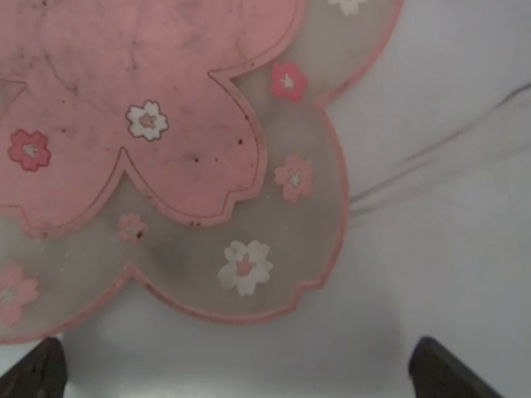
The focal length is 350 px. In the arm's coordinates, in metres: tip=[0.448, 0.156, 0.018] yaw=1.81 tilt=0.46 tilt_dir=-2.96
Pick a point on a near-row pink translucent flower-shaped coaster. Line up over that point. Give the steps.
Near-row pink translucent flower-shaped coaster: at (110, 28)
Spot straight below the gripper: (230, 348)
Error right in the picture ≈ -0.031 m
Error up in the picture ≈ 0.083 m
Picture right, in the arm's axes = (cos(yaw), sin(yaw)) = (cos(1.81), sin(1.81)) = (-0.237, 0.972)
Picture up, in the arm's axes = (-sin(yaw), cos(yaw)) = (-0.972, -0.237)
Move = error right * picture right + error up * picture up = -0.031 * (-0.237, 0.972) + 0.083 * (-0.972, -0.237) = (-0.073, -0.050) m
New position = tip + move = (0.448, 0.156) + (-0.073, -0.050) = (0.375, 0.106) m
Length of the move = sqrt((-0.073)^2 + (-0.050)^2) = 0.088 m
Lined up to begin with (within 0.02 m)? 0.088 >= 0.02, so no
